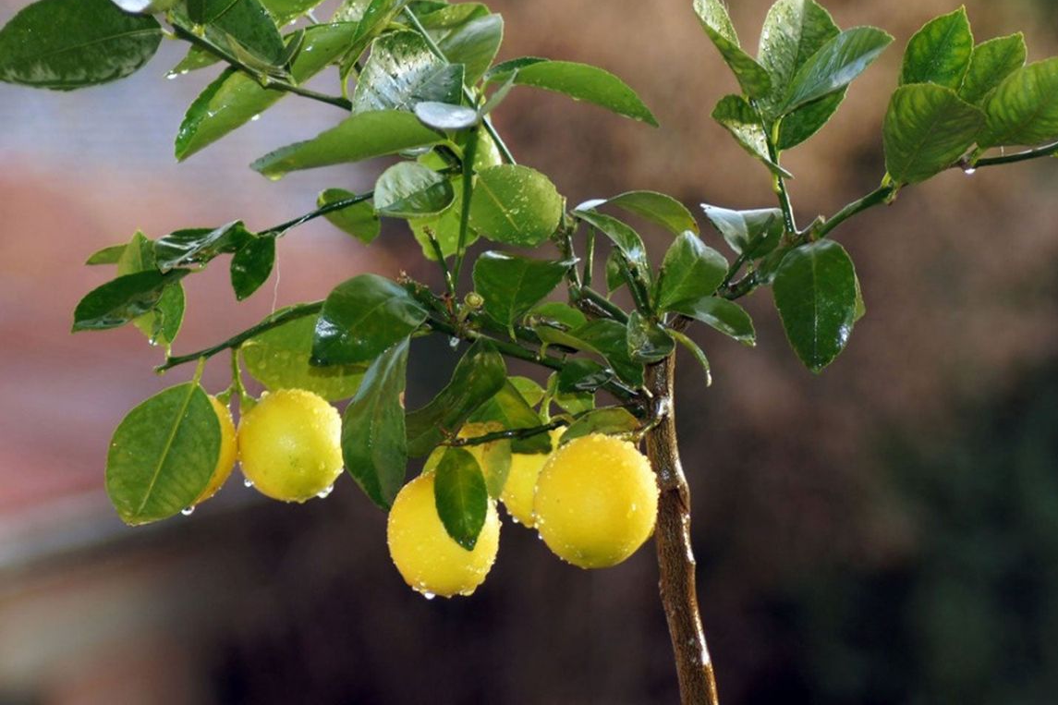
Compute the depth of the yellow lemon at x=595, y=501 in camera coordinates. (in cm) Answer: 97.2
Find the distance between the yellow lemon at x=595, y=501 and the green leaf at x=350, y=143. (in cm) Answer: 22.4
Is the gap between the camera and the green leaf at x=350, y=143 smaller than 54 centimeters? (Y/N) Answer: N
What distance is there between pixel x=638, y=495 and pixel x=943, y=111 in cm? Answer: 24.2
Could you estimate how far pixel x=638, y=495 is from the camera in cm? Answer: 99.0
